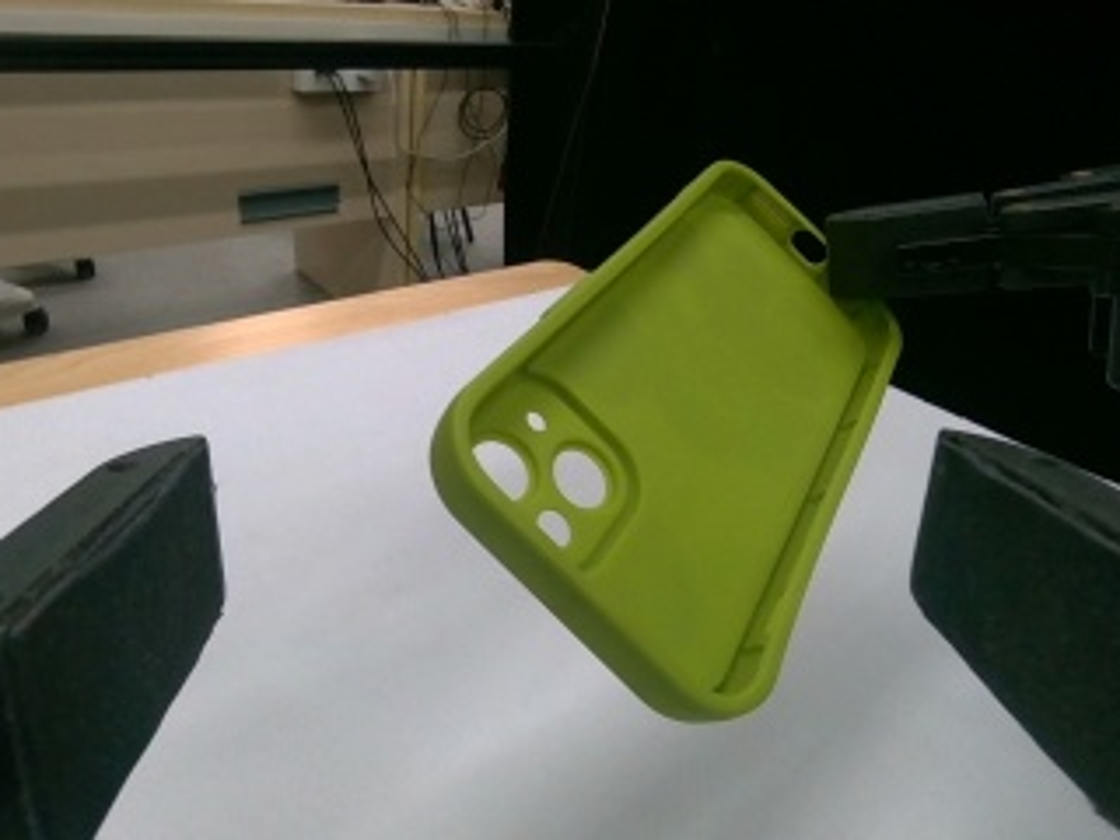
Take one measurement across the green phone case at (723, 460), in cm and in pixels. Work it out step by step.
Real size ≈ 7.5 cm
Edges: (560, 298), (818, 555)
Size in pixels = √((818 - 560)² + (555 - 298)²) = 364 px
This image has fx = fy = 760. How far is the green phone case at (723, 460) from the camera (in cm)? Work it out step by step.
Depth = focal length × real size / size in pixels = 760 × 7.5 / 364 = 15.7 cm
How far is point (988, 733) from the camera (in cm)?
26.7
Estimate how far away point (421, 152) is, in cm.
159.2
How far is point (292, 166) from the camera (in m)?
1.470
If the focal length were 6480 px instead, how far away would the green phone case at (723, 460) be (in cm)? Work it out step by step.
Depth = focal length × real size / size in pixels = 6480 × 7.5 / 364 = 133.5 cm
